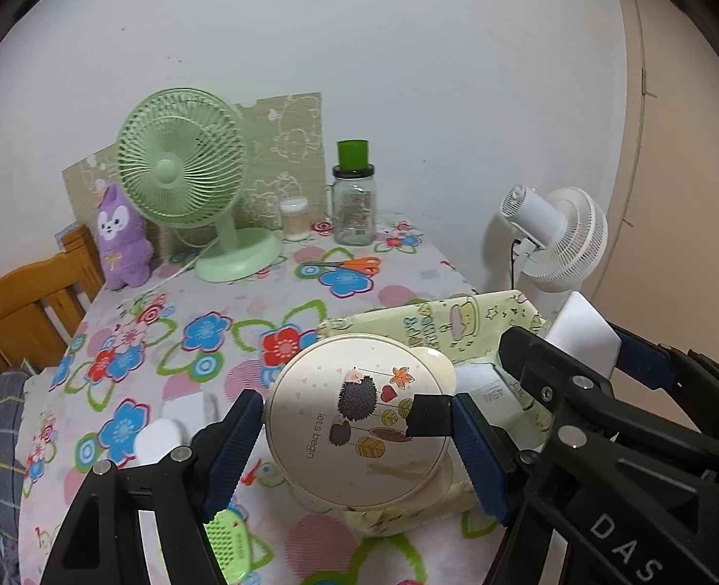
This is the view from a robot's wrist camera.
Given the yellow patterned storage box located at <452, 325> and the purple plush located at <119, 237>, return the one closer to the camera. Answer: yellow patterned storage box
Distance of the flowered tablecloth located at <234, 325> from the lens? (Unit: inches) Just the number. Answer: 14.9
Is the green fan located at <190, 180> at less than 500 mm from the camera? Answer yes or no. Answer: Yes
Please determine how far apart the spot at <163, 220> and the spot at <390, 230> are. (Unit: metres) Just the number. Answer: 0.420
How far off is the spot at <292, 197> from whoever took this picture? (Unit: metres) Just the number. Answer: 0.558
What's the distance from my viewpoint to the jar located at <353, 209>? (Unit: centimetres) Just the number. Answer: 49.8
